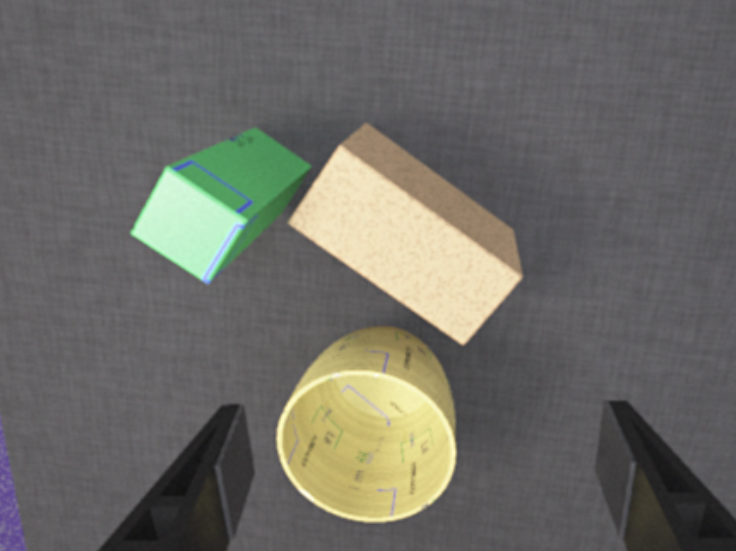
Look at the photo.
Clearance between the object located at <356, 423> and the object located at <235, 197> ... 5.2 centimeters
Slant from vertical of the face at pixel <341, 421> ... 18°
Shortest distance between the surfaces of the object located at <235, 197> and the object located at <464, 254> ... 0.8 centimeters
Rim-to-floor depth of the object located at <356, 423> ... 5.4 centimeters
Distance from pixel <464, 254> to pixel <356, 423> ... 11.7 centimeters
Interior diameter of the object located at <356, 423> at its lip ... 6.3 centimeters
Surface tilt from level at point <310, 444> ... 85°
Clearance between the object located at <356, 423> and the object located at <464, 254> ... 2.2 centimeters
